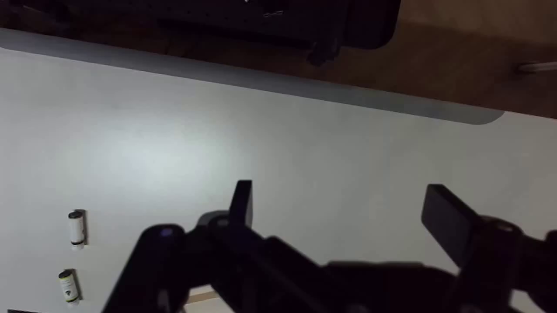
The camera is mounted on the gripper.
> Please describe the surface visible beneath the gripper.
It is a smooth, pale, slightly glossy tabletop with a grey edge.
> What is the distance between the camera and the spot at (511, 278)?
8.4 cm
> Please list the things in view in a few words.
Dark gripper, two small white cylinders, pale tabletop, brown floor.
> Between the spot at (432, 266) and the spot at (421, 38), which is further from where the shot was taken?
The spot at (421, 38)
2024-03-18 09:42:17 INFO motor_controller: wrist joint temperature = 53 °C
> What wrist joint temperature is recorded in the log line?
The recorded wrist joint temperature is 53 °C.
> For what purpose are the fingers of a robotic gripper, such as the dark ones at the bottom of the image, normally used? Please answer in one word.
Grasping
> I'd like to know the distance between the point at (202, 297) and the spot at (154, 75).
47.3 cm
